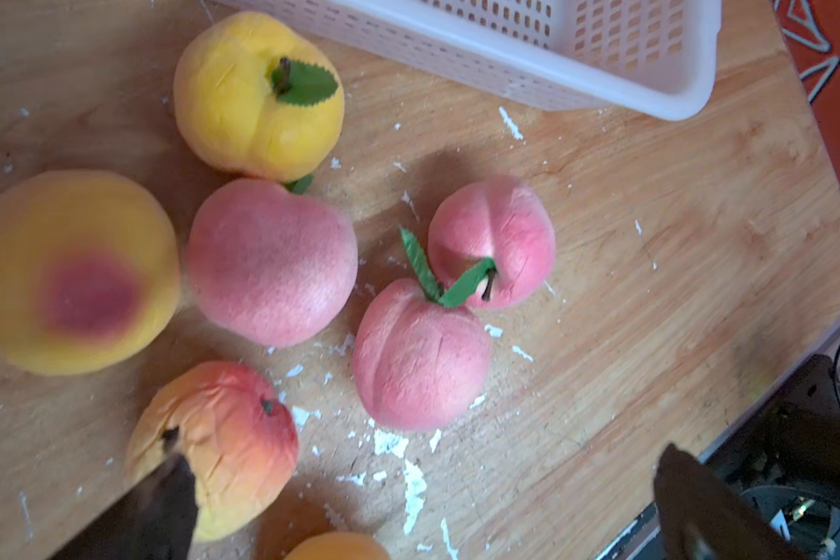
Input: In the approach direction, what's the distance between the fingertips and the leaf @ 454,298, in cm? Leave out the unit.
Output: 12.5
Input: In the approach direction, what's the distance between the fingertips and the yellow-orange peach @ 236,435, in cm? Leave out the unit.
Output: 6.7
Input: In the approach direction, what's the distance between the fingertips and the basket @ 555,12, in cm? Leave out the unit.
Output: 32.3
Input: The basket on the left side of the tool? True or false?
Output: false
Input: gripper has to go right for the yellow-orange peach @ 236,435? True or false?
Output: false
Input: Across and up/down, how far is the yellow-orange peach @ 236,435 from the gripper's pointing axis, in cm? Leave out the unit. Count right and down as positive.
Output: -7.4, 6.9
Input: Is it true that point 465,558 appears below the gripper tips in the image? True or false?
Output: true
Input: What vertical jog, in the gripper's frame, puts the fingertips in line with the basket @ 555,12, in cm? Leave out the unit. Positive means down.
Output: -7.2
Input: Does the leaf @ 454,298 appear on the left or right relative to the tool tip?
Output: right
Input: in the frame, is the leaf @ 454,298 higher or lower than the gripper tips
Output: higher
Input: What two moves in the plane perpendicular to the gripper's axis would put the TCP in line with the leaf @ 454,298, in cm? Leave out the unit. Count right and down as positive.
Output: 2.2, 4.5
